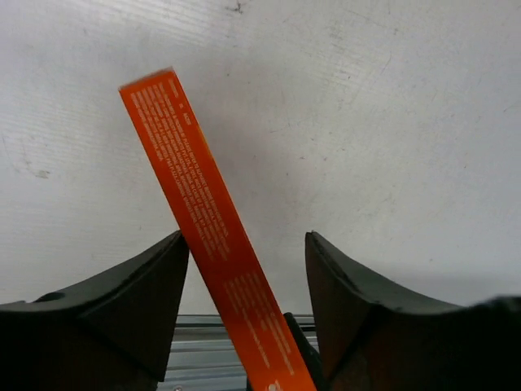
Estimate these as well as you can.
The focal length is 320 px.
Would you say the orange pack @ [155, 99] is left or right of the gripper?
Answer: The lateral correction needed for the orange pack @ [155, 99] is to the left.
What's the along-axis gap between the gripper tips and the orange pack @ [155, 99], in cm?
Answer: The axial distance from the jaws to the orange pack @ [155, 99] is 3 centimeters.
